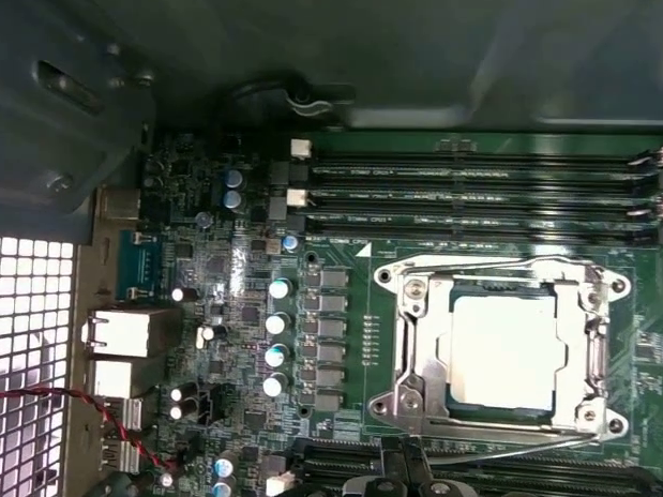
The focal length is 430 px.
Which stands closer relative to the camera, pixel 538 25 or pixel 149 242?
pixel 538 25

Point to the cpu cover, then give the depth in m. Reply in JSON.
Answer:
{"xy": [593, 346], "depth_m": 0.173}

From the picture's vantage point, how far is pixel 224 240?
0.183 metres

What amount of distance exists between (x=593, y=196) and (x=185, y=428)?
199 mm

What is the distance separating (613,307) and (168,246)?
0.190 meters

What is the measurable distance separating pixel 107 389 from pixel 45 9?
0.132m

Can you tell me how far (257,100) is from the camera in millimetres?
164

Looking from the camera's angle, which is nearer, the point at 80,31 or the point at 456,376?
the point at 80,31

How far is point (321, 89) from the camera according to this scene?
15.6 centimetres

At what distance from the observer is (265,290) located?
181 mm

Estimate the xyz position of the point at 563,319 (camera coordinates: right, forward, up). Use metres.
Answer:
(0.096, 0.174, -0.029)

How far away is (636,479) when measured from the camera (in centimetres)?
17.2

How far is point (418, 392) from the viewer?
0.581 ft

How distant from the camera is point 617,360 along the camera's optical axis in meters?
0.175

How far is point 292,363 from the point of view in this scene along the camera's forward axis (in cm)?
18.1

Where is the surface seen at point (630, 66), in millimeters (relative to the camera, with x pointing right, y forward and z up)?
(92, 130, 56)

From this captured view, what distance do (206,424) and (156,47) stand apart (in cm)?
14.5
